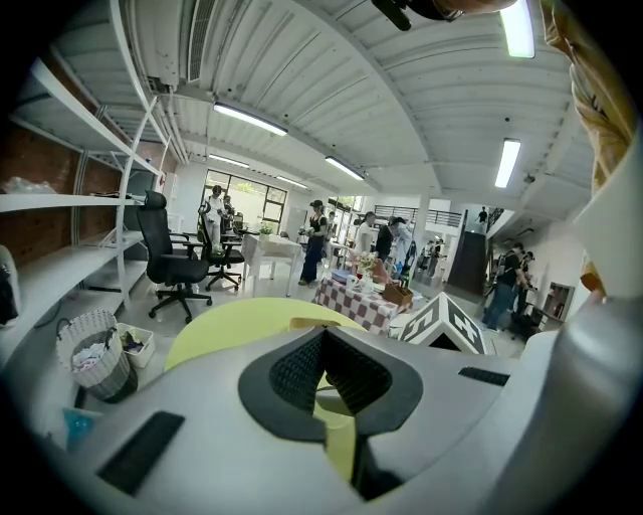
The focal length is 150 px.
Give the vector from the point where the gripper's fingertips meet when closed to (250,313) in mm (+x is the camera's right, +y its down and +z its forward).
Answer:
(-257, 153, 362)

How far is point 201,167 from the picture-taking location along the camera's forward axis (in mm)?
4153

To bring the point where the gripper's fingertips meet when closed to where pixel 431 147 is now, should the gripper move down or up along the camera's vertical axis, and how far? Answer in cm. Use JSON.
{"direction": "up", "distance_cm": 196.6}

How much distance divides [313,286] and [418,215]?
11.518 feet

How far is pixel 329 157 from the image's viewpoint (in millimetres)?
2912

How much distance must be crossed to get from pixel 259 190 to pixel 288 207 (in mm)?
1328

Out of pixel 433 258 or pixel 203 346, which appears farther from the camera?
pixel 433 258

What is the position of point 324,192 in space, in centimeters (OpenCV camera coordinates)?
(2.5, -221.4, 529.8)

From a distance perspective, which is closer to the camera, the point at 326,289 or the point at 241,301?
the point at 241,301

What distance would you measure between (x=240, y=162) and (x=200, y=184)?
1.992m

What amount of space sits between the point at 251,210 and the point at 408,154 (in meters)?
5.256

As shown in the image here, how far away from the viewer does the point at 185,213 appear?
4.251 m

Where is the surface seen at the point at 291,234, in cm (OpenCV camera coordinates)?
(-115.8, -68.3, 548.6)

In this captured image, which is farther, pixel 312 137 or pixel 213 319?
pixel 312 137

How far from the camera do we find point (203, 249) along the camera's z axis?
177.6 cm

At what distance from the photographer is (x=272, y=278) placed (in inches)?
109.95

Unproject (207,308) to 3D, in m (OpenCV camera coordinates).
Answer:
(-1.307, 0.621, 1.413)

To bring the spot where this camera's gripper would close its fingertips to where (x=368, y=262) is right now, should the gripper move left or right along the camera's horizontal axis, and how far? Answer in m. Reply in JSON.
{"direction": "right", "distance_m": 0.376}

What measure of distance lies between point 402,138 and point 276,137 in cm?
267.1

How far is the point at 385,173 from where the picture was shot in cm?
367.0

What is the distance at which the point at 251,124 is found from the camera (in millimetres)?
2421

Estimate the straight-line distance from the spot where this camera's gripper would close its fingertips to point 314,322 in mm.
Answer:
396

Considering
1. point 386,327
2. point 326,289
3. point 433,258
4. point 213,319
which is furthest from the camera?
point 433,258

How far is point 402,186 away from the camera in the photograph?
4.161 meters

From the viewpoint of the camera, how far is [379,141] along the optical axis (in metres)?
2.408

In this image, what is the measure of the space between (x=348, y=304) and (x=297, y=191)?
5.094 meters

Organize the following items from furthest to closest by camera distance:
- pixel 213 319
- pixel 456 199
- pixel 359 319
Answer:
pixel 456 199
pixel 359 319
pixel 213 319
